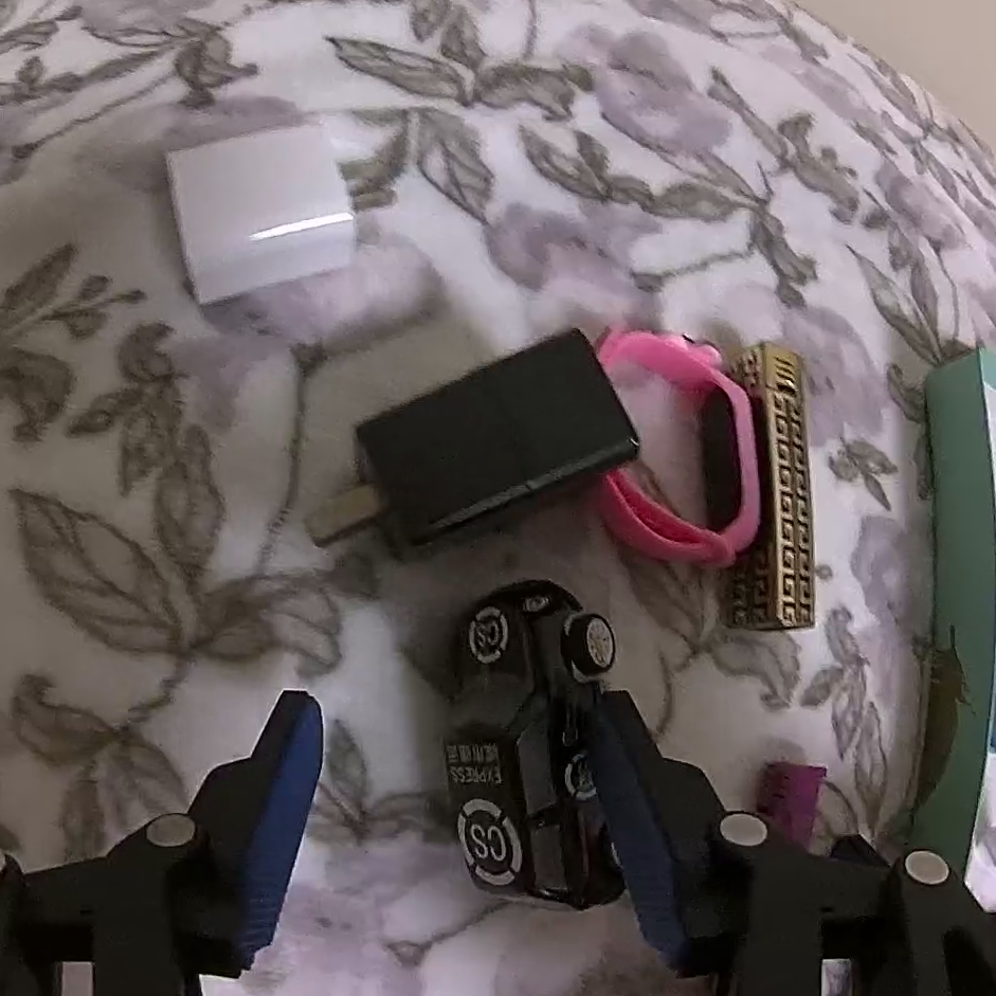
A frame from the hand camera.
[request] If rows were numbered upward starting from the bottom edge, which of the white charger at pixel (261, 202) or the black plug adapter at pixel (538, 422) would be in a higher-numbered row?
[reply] the white charger
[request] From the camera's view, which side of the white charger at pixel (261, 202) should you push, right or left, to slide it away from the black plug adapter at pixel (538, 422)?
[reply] right
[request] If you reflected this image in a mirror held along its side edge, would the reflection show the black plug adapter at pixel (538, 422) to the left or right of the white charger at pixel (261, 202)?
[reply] left
